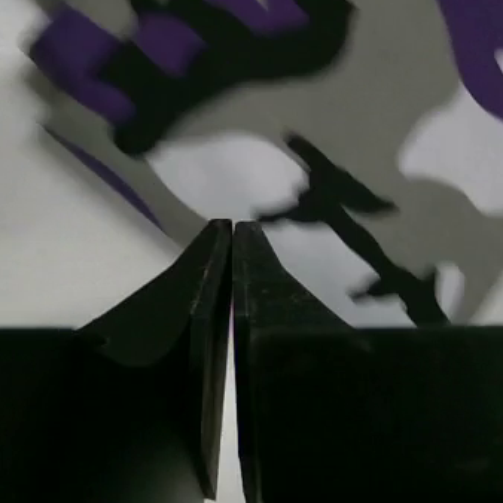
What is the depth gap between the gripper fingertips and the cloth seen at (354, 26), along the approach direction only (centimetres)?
About 12.1cm.
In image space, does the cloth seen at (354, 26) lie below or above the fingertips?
Above.
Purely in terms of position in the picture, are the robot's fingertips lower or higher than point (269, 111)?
Lower.
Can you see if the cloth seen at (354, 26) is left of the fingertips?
No.
